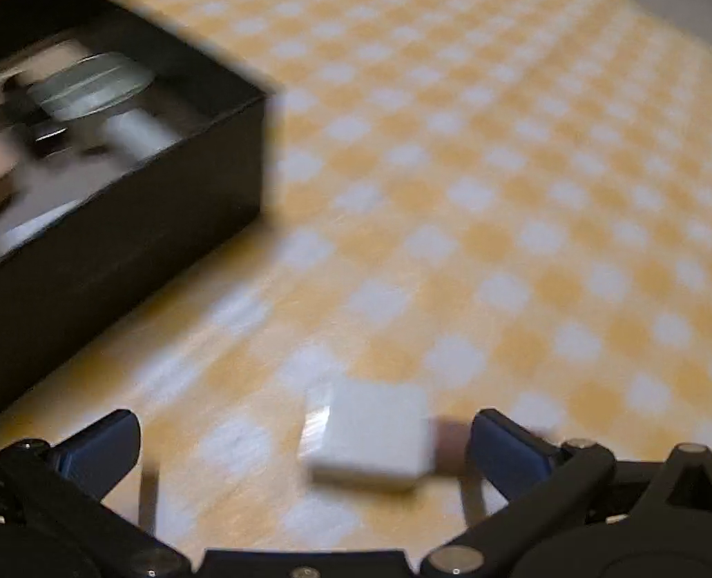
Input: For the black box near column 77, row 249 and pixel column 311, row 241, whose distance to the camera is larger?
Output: pixel column 311, row 241
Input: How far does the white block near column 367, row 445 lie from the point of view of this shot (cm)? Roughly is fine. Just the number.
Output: 16
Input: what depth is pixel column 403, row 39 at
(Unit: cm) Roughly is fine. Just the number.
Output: 33
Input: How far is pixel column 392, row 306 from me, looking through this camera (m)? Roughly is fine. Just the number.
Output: 0.21
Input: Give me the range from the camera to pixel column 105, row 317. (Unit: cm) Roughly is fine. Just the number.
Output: 18
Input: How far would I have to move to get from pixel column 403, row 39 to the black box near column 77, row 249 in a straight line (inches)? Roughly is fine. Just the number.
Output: 11
